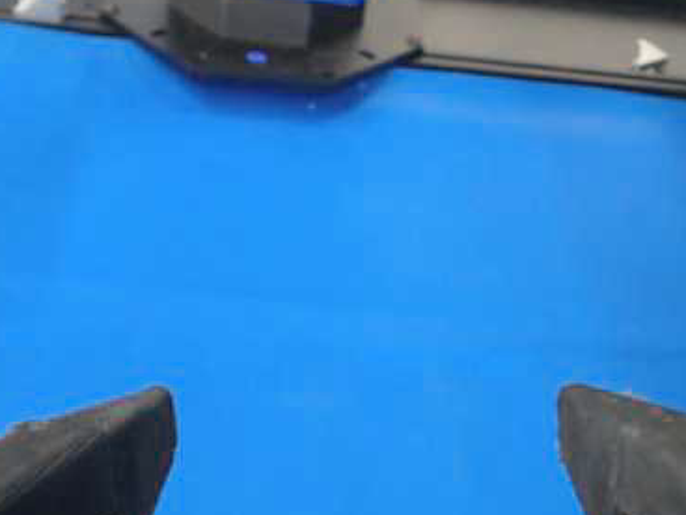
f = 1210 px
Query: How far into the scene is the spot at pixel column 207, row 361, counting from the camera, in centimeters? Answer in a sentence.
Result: Looking through the camera, the spot at pixel column 207, row 361 is about 53.0 cm away.
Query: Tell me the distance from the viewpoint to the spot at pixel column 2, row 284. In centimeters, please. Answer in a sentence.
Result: In this image, the depth of the spot at pixel column 2, row 284 is roughly 54.9 cm.
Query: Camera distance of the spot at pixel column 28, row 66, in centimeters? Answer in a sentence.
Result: The spot at pixel column 28, row 66 has a depth from the camera of 69.4 cm.
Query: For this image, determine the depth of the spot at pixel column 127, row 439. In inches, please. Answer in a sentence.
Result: The estimated depth of the spot at pixel column 127, row 439 from the camera is 5.4 in.
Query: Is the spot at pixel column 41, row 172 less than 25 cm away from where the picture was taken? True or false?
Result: False.
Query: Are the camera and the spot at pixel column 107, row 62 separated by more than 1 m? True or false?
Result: False.
